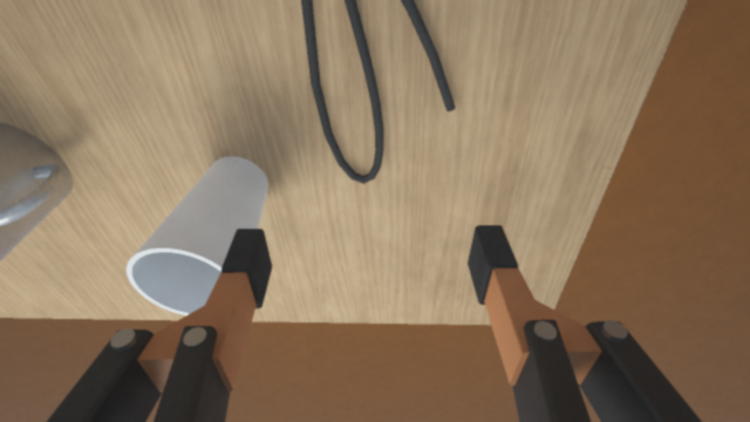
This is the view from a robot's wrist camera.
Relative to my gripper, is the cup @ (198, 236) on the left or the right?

left

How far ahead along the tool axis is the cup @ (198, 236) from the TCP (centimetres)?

about 9.6 centimetres

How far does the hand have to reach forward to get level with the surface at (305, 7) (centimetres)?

about 17.7 centimetres

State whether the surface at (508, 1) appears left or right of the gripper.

right

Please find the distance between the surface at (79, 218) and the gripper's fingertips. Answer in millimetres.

about 388 millimetres

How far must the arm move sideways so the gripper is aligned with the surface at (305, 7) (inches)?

left by 1.5 inches

